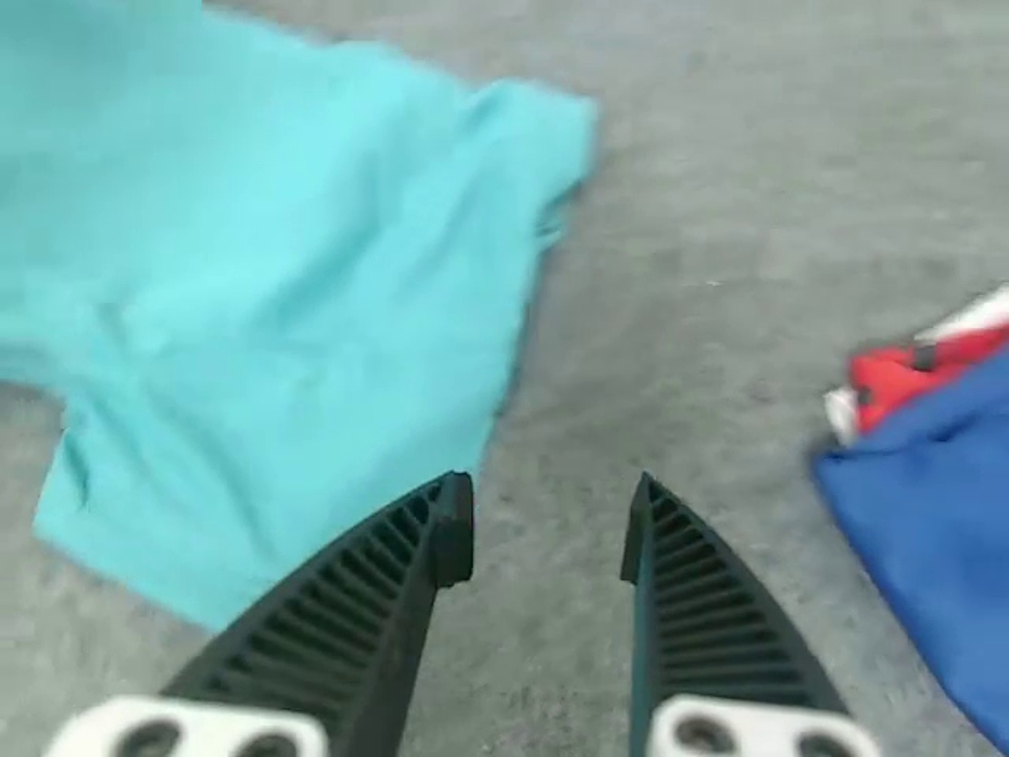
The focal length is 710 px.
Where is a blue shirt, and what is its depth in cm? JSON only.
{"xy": [930, 503], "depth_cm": 24.5}
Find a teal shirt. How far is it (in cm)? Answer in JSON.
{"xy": [270, 300], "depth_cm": 24.7}
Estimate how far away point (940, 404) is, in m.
0.257
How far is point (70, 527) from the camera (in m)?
0.223
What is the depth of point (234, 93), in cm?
25.8
